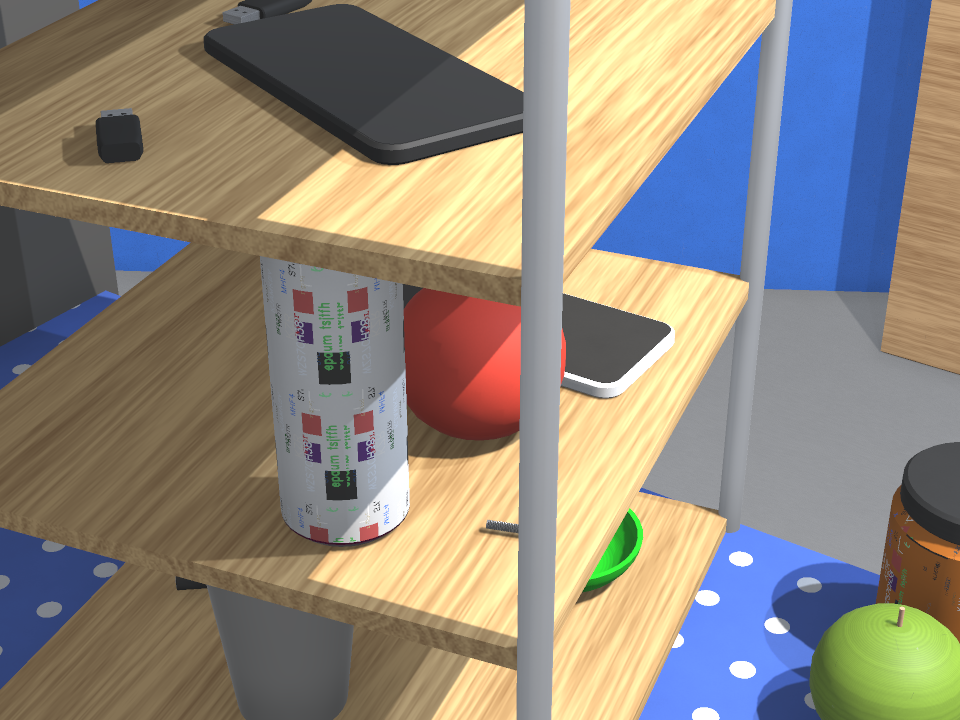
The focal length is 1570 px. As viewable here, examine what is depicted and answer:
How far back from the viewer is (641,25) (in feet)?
2.34

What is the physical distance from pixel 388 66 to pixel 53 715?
36.2 centimetres

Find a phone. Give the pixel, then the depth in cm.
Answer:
[370,82], 62.8 cm

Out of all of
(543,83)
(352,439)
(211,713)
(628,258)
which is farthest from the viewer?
(628,258)

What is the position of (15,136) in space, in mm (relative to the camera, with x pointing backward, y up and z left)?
(-602, 86, 179)

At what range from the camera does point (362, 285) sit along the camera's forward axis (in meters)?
0.57

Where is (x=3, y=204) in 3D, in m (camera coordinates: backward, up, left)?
(-0.570, 0.057, 0.173)

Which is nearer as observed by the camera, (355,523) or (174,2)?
(355,523)

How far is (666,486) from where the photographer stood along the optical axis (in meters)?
2.52

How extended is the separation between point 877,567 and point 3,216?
5.328 ft

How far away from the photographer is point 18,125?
61.2 cm

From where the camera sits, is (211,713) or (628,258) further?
(628,258)

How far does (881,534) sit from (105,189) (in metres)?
2.03

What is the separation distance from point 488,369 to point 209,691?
0.813 feet

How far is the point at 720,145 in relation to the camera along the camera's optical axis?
2959mm

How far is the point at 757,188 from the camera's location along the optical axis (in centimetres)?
79.9

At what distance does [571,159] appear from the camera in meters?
0.58

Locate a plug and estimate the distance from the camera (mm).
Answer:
[261,9], 714 mm

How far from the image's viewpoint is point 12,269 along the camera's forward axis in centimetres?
108.7
